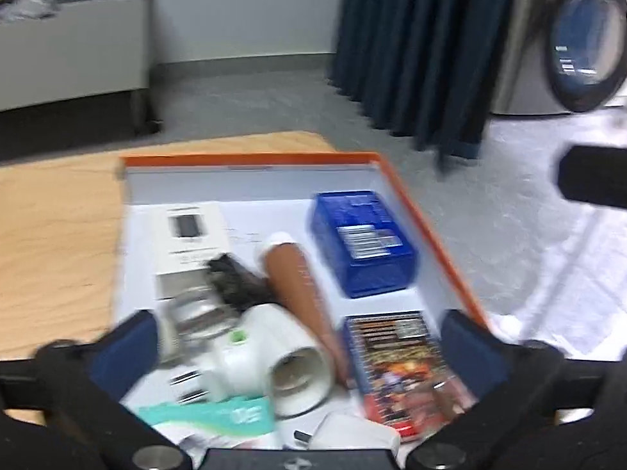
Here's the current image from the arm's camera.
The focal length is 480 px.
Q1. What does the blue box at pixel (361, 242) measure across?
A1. 6.2 centimeters.

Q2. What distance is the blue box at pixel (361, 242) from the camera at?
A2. 34.4 centimeters.

